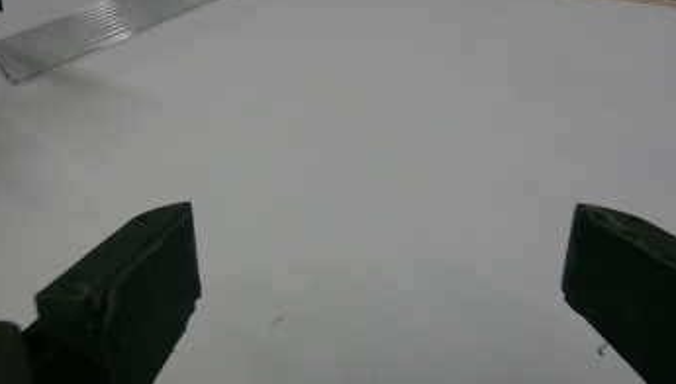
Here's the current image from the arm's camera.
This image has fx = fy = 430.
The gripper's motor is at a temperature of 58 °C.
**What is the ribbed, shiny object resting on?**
The white surface

**Say which is nearer to the lens: point (63, 81) or point (526, 281).**
point (526, 281)

**Which sits in front relative to the camera, point (665, 261) or point (112, 83)?**
point (665, 261)

**Depth estimate for the tray at (106, 20), please.**
~38.5 centimeters

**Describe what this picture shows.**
A pair of dark gripper fingers is open above a mostly bare white surface, with a ribbed, shiny grey or clear object partly in view at the top left.

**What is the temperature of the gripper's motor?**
The gripper's motor is at 58 °C.

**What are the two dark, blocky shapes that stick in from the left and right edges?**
They are the fingers of the gripper.

